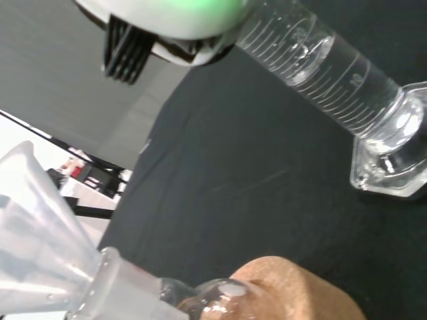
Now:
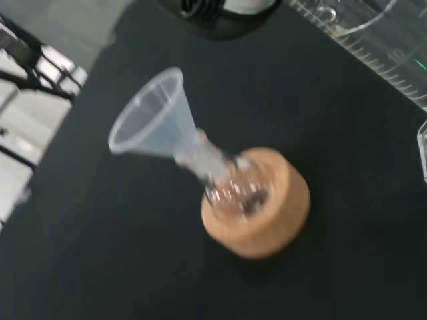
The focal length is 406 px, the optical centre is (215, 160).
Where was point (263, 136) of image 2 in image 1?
[285, 238]
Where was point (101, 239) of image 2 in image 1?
out of view
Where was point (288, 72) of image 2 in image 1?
[311, 133]
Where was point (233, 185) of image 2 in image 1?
out of view
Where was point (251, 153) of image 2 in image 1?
[247, 279]
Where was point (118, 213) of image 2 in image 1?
out of view
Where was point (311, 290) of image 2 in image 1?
out of view
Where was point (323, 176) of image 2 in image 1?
[394, 308]
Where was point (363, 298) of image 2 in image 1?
out of view
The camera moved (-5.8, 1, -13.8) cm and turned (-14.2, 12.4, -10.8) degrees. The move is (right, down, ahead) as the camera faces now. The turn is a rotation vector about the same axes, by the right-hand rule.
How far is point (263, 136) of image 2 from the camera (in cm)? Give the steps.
Same point in image 1: (285, 238)
Lens distortion: small
Corrected for the turn = (285, 238) rotated by (14.2, -12.4, 10.8) degrees = (190, 139)
Parallax in x = 190 - 263 = -73 px
Pixels from centre = 190 - 215 = -25 px
Depth = (focal length * move right - pixels from centre * move ahead) / parallax = (406 * (-5.8) - (-25) * (-13.8)) / (-73) = (-2354.8 - 345) / (-73) = -2699.8 / (-73) = 37.0 cm
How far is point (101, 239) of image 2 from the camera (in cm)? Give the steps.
Same point in image 1: out of view, so can't triangulate
Estimated depth: about 44.0 cm
